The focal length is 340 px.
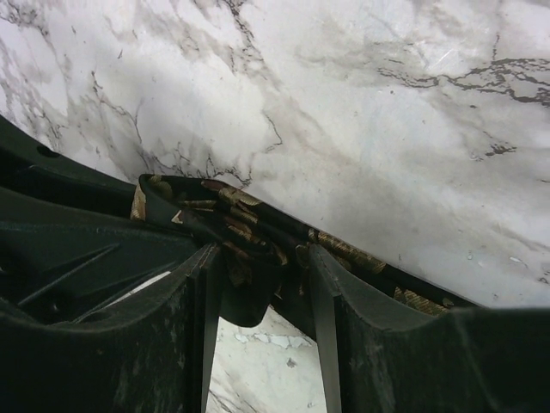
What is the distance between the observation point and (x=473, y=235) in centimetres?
11.6

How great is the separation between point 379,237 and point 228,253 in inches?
2.52

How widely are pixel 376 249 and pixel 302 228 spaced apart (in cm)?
3.4

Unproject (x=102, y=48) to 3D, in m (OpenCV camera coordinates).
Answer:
(-0.112, -0.103, 0.214)

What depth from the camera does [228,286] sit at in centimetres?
15.0

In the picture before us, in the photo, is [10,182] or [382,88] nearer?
[382,88]

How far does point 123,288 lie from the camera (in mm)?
161

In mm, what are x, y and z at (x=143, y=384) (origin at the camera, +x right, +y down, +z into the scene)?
(-27, 34, 66)

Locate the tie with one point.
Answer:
[225,206]

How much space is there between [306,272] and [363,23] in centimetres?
10.3

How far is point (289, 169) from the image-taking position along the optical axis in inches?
6.03

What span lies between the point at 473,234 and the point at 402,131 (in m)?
0.044

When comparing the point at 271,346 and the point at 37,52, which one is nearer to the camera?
the point at 271,346

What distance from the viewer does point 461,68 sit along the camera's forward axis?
0.106 metres

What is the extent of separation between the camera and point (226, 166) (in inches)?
6.89

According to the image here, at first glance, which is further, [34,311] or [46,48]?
[46,48]

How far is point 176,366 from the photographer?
0.085m

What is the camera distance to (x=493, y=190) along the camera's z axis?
0.109 meters
